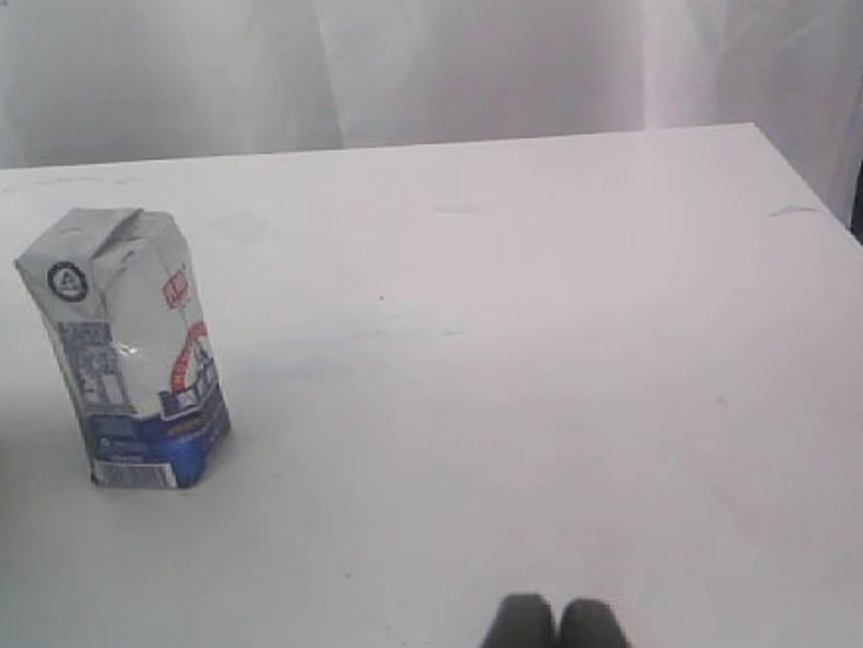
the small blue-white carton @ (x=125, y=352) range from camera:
36.3cm
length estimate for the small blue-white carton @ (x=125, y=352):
11.4cm
